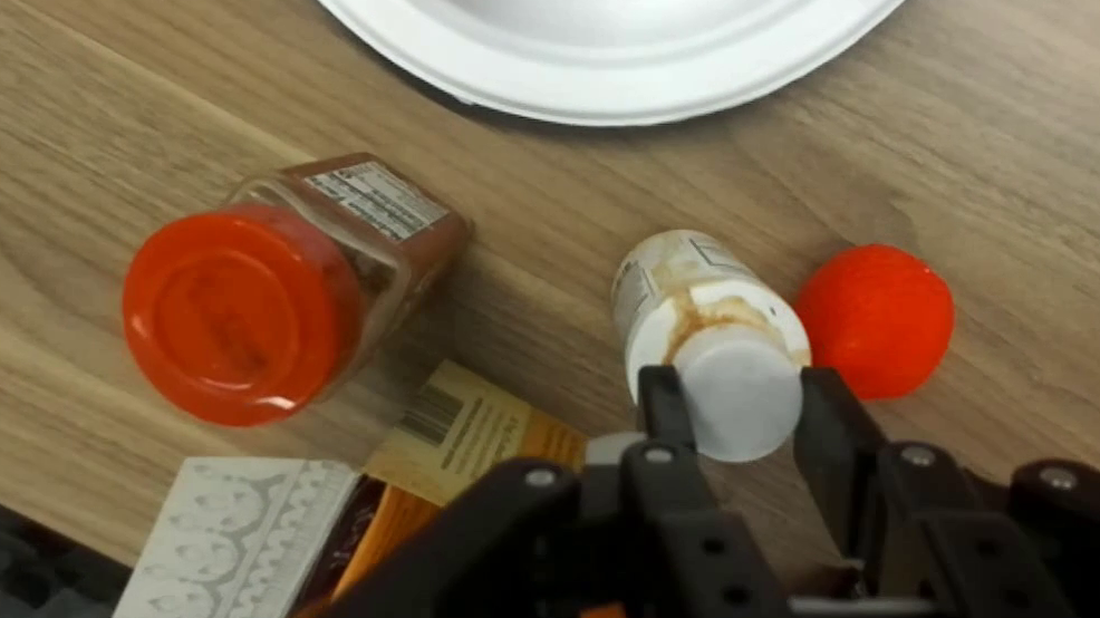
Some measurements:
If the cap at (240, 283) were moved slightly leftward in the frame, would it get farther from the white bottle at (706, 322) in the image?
yes
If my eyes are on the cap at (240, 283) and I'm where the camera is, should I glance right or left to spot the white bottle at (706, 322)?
right
